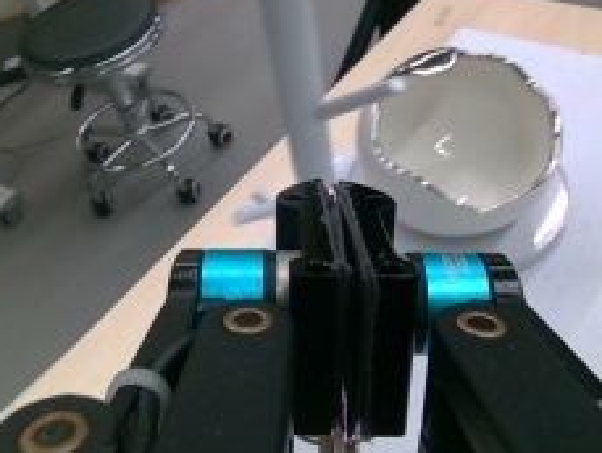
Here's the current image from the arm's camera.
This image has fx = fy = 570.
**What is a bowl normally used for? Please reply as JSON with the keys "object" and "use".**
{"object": "bowl", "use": "holding food"}

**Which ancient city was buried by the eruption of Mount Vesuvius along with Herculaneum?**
Pompeii was buried along with Herculaneum when Vesuvius erupted in AD 79.

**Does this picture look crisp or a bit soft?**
A bit soft and grainy

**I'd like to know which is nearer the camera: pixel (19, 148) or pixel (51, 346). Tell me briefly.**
Going with pixel (51, 346).

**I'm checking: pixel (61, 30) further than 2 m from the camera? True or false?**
False

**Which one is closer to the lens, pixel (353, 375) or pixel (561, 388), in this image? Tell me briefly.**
Pixel (561, 388) is in front.

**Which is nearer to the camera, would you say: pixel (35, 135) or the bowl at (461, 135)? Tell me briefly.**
The bowl at (461, 135) is nearer.

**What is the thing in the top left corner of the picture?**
A wheeled stool

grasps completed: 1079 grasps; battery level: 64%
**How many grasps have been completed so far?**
So far, 1079 grasps have been completed.

